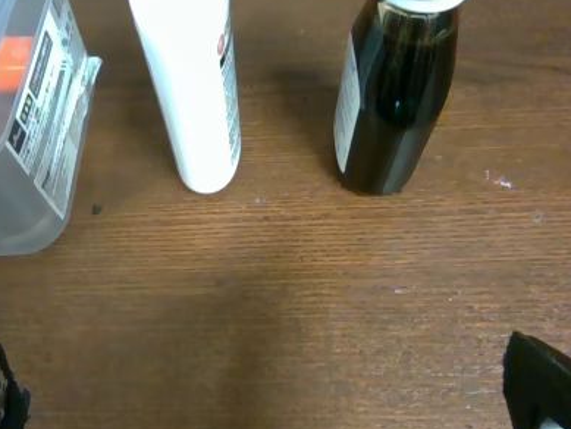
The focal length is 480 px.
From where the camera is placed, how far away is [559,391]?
0.08 meters

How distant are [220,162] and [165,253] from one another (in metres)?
0.05

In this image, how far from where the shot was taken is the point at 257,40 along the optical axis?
0.26 metres

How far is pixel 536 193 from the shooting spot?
219mm

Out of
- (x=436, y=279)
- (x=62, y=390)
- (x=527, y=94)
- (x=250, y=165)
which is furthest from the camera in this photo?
(x=527, y=94)

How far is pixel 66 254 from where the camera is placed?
199 millimetres

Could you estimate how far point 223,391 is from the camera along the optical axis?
176mm

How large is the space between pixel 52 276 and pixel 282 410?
10.9cm

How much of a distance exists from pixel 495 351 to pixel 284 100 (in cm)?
14.5

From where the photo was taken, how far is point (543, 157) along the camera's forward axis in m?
0.23

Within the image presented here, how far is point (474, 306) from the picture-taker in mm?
194

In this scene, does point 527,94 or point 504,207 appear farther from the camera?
point 527,94

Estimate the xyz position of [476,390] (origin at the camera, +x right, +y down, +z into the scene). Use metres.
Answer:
(0.067, 0.062, 0.179)

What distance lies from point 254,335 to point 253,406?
0.99 inches

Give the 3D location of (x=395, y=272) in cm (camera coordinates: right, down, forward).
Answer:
(4.4, 2.3, 19.9)

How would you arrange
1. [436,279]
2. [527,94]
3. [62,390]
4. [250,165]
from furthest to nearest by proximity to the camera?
1. [527,94]
2. [250,165]
3. [436,279]
4. [62,390]

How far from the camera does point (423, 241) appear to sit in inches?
8.12

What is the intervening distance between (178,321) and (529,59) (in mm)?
221

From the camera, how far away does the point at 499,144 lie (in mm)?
231

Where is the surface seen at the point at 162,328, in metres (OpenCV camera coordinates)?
(-0.049, 0.045, 0.185)

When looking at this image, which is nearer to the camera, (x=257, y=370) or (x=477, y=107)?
(x=257, y=370)

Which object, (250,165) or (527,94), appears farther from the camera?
(527,94)

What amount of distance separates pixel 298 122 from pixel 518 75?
116 millimetres
